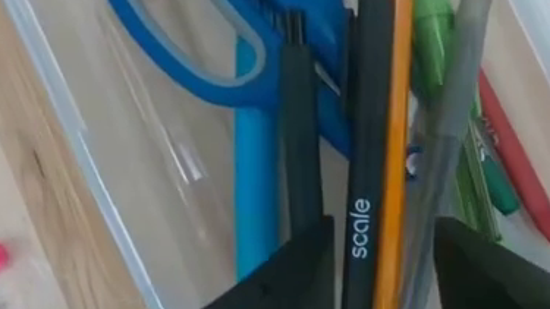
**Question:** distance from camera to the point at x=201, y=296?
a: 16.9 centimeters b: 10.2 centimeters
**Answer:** a

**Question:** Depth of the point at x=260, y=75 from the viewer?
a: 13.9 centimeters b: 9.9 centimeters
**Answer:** a

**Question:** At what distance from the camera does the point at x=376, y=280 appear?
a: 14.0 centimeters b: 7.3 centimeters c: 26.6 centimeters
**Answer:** a

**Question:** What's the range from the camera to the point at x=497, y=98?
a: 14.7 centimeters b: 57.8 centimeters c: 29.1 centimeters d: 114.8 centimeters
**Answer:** a

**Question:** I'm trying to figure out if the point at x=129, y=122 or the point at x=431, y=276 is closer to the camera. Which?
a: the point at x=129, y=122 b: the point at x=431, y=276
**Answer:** b

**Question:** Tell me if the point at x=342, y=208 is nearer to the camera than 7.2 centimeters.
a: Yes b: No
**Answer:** b

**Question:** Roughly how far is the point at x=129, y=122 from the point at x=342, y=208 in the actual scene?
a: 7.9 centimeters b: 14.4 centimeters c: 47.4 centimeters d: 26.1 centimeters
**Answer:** a

